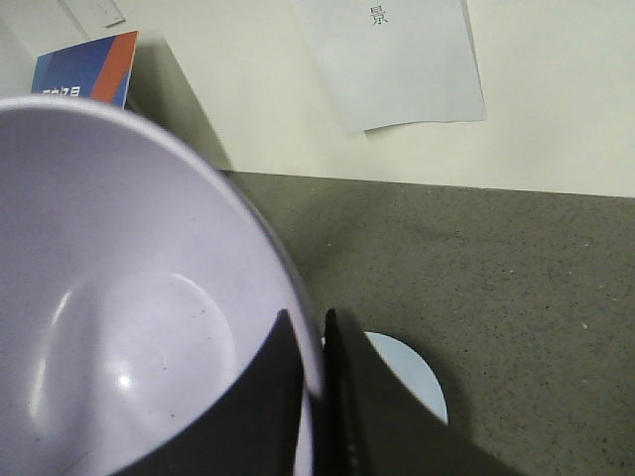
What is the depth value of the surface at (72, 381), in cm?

Approx. 16.2 cm.

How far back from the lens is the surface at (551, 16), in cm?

Approx. 48.7 cm.

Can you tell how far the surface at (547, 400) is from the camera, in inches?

Approx. 17.6 in.

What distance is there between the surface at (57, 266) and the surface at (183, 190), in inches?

Approx. 2.2 in.

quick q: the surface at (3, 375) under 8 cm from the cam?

No.

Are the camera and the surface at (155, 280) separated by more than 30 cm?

No.

